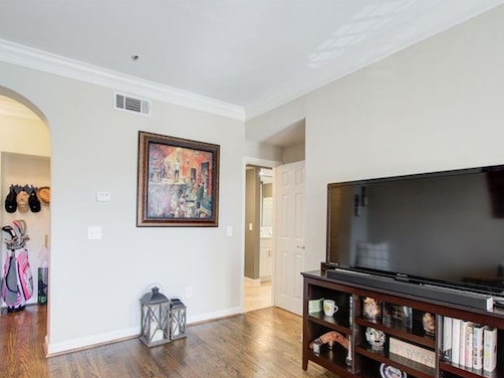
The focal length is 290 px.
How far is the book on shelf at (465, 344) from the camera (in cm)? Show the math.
Edges: (466, 321), (464, 367)
Real span ≈ 26.4 cm
Span in the image = √((466 − 464)² + (367 − 321)²) = 46 px
Depth = focal length × real span ÷ span in the image = 290 × 26.4 ÷ 46 = 166.4 cm
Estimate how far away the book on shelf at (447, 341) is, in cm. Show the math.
Edges: (447, 316), (446, 360)
Real span ≈ 26.1 cm
Span in the image = √((447 − 446)² + (360 − 316)²) = 44 px
Depth = focal length × real span ÷ span in the image = 290 × 26.1 ÷ 44 = 172.0 cm
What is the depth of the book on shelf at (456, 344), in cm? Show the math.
Edges: (456, 319), (454, 364)
Real span ≈ 26.4 cm
Span in the image = √((456 − 454)² + (364 − 319)²) = 45 px
Depth = focal length × real span ÷ span in the image = 290 × 26.4 ÷ 45 = 170.1 cm
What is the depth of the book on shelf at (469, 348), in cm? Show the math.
Edges: (470, 321), (468, 368)
Real span ≈ 26.2 cm
Span in the image = √((470 − 468)² + (368 − 321)²) = 47 px
Depth = focal length × real span ÷ span in the image = 290 × 26.2 ÷ 47 = 161.7 cm
